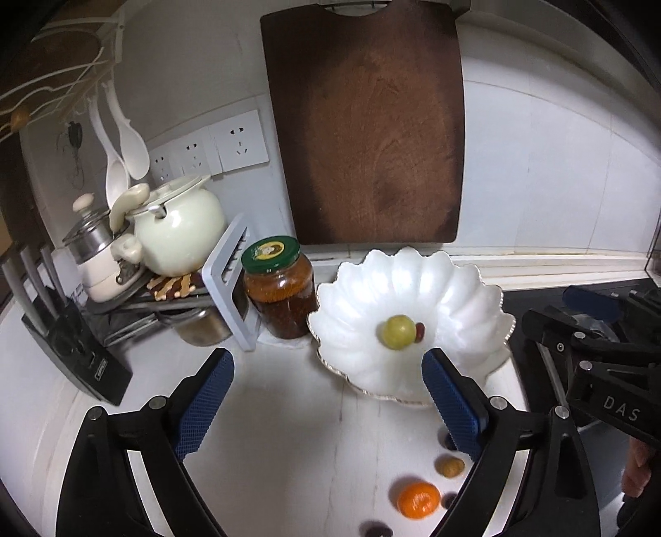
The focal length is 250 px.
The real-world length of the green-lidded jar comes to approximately 15.8 centimetres.
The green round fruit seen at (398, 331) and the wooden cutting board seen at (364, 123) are 28.5 centimetres apart.
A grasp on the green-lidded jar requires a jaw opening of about 9.5 centimetres.
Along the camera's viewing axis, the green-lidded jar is 32.6 centimetres out.
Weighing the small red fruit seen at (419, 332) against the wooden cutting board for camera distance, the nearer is the wooden cutting board.
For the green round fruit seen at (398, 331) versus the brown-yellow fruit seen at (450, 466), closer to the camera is the brown-yellow fruit.
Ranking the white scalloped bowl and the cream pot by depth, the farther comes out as the white scalloped bowl.
